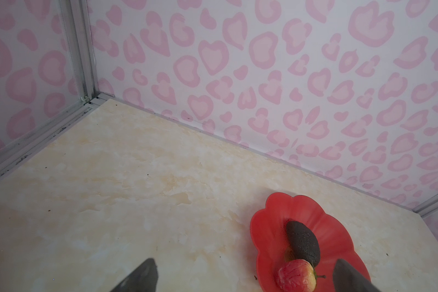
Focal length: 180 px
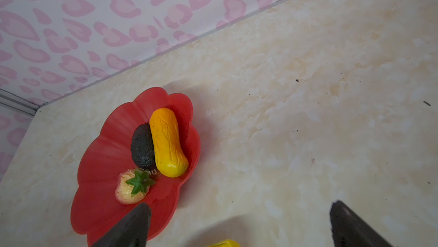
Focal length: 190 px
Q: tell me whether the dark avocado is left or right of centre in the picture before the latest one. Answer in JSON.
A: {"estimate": "right"}
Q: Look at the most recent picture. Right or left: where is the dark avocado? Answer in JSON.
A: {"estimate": "left"}
